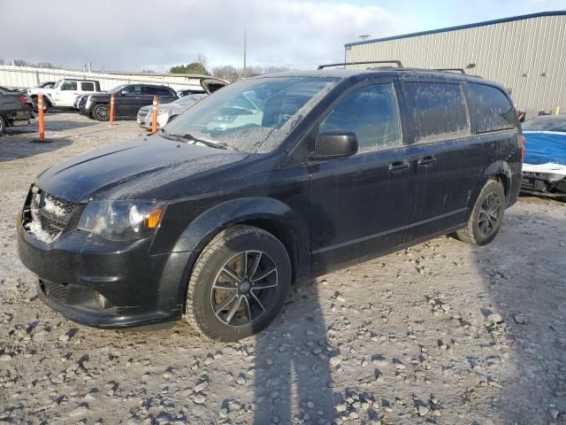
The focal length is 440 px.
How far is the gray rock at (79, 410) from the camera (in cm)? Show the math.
Opposite edges: (69, 413), (88, 408)
Real span ≈ 10.3 cm
Apparent span = √((88 - 69)² + (413 - 408)²) = 20 px
Distance = focal length · real span / apparent span = 440 · 10.3 / 20 = 226.6 cm
